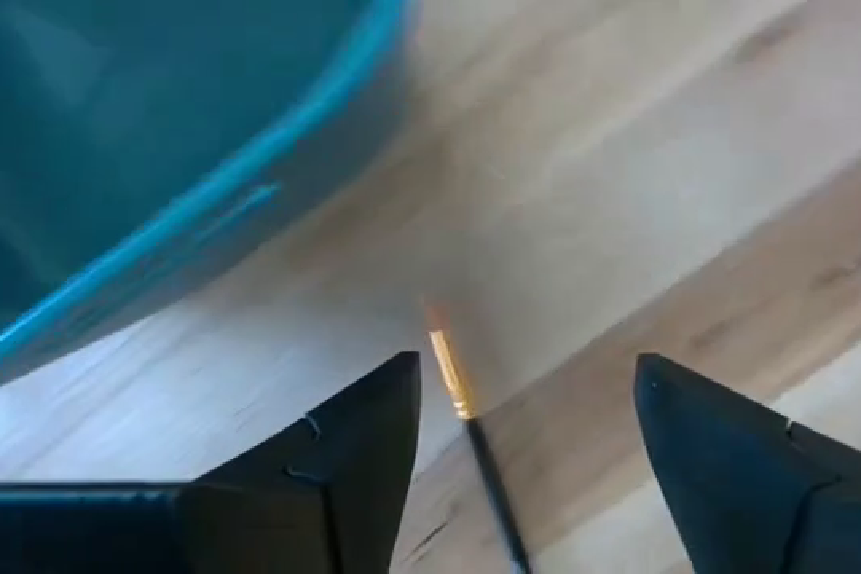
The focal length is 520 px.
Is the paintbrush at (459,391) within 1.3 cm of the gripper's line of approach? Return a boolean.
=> false
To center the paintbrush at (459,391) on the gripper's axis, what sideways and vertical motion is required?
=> 0.016 m left, 0.023 m down
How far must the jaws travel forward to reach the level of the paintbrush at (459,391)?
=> about 0.034 m
